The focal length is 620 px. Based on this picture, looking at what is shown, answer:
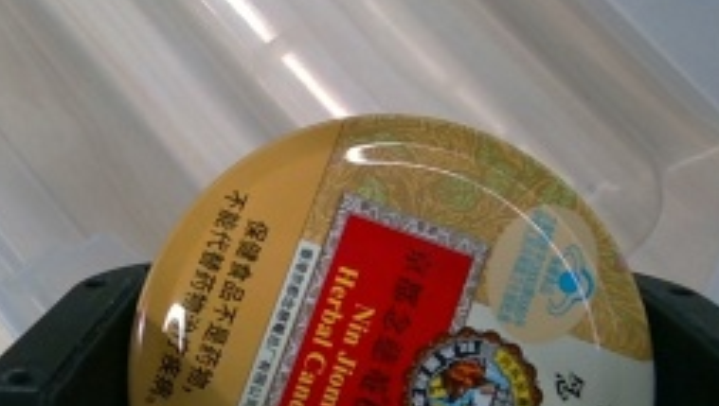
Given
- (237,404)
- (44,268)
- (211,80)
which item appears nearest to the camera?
(237,404)

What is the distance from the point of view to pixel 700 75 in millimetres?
252

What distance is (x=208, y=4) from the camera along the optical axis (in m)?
0.24

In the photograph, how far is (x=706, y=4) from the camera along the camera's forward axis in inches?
10.26

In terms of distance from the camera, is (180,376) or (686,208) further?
(686,208)

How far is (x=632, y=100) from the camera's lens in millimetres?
246

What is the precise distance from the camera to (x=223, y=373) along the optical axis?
6.9 centimetres

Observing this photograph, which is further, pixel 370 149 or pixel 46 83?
pixel 46 83

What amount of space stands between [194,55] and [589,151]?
152mm

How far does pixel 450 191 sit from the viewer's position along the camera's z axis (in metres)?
0.07

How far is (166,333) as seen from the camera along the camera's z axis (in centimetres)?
6.9

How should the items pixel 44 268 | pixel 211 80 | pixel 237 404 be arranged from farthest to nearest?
pixel 211 80
pixel 44 268
pixel 237 404

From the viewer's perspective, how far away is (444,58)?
9.58 inches

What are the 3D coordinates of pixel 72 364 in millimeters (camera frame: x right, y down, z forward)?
(-31, 17, 62)

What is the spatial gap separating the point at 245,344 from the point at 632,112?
0.709 ft

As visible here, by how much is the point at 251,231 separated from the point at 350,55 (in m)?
0.18

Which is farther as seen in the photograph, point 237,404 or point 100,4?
point 100,4

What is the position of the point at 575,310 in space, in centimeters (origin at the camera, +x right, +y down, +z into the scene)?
(2.5, 1.3, 7.3)

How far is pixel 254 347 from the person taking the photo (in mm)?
69

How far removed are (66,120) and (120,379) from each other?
0.18m

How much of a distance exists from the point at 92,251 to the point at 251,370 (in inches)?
6.42

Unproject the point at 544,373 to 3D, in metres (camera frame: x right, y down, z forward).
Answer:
(0.021, 0.020, 0.071)
